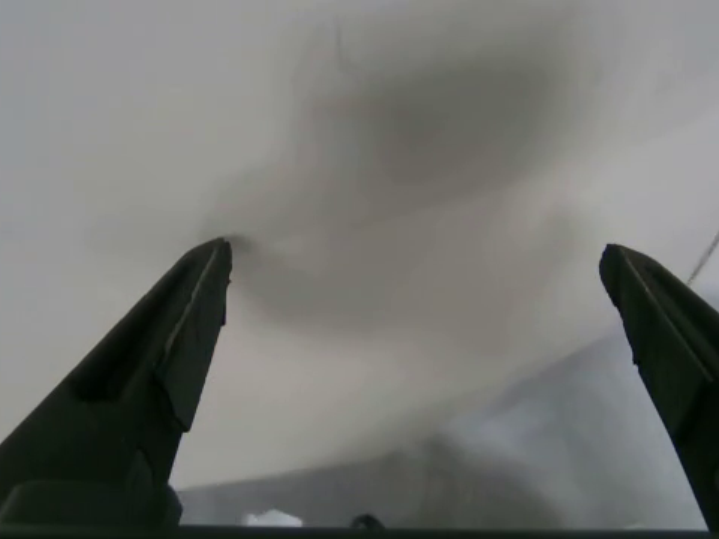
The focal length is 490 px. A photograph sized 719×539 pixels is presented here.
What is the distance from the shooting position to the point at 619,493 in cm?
58.9

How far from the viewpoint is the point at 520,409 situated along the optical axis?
0.670 metres

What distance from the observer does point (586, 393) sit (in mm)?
639

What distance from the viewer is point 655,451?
585mm

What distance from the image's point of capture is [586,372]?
646 millimetres

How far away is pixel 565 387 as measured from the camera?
65.3 centimetres
